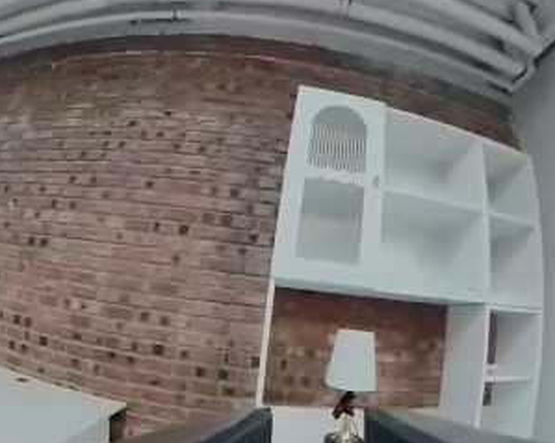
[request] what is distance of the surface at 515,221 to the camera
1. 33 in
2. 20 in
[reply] 1. 33 in
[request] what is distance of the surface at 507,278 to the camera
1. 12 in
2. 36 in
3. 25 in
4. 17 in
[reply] 2. 36 in
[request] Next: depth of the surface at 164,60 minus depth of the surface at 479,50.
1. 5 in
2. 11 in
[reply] 2. 11 in
